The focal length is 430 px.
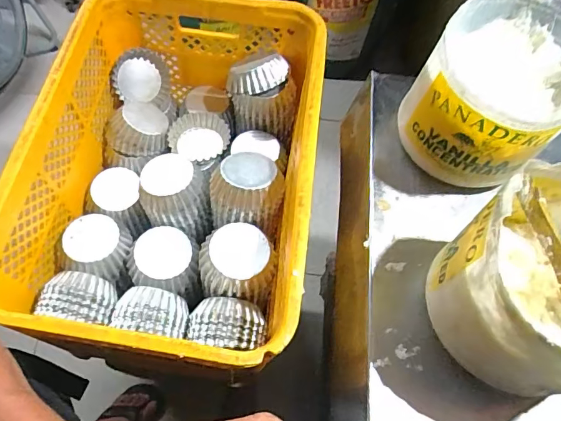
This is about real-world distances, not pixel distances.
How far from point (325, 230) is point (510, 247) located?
0.97m

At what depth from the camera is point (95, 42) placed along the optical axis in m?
0.64

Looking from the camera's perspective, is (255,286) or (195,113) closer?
(255,286)

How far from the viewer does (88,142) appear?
0.65m

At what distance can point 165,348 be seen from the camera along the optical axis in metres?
0.40

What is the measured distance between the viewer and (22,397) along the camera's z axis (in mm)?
245

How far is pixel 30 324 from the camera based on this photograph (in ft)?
1.29

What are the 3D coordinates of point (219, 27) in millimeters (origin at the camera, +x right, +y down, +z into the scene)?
(-100, -294, 689)

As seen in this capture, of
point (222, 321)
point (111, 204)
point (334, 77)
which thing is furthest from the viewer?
point (334, 77)

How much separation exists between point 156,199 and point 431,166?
14.07 inches

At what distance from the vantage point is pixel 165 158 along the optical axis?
0.63 metres

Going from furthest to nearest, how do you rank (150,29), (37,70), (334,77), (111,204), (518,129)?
(334,77), (37,70), (150,29), (111,204), (518,129)

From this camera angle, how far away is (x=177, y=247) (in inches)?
22.39

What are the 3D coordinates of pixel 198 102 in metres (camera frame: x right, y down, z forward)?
(-0.152, -0.198, 0.779)

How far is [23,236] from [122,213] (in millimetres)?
154

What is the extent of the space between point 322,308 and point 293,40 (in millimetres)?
824

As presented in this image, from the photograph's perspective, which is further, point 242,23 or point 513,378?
point 242,23

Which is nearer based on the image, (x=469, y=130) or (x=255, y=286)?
(x=469, y=130)

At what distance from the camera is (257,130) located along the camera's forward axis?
2.347 feet

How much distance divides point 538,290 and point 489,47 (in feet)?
0.96

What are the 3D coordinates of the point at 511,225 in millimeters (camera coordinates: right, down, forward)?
(234, 16, 469)

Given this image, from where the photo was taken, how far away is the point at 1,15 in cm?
160.2

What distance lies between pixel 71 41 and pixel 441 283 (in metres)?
0.55
